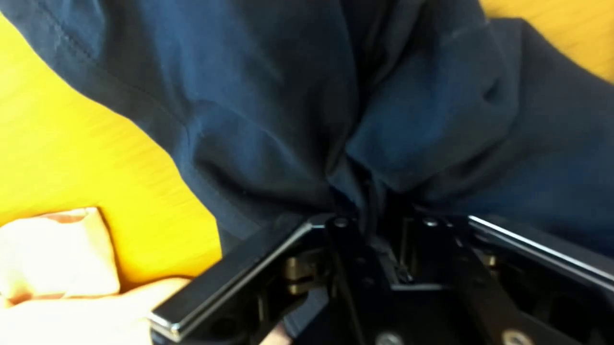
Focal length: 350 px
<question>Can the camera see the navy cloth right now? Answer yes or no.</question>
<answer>Yes</answer>
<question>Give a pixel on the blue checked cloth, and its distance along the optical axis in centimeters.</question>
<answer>No blue checked cloth in this image</answer>
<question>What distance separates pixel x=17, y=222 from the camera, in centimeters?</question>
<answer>19.1 centimetres</answer>
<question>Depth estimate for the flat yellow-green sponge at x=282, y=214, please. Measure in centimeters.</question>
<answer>No flat yellow-green sponge in this image</answer>
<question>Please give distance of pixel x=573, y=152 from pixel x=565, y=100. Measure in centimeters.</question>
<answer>2.3 centimetres</answer>
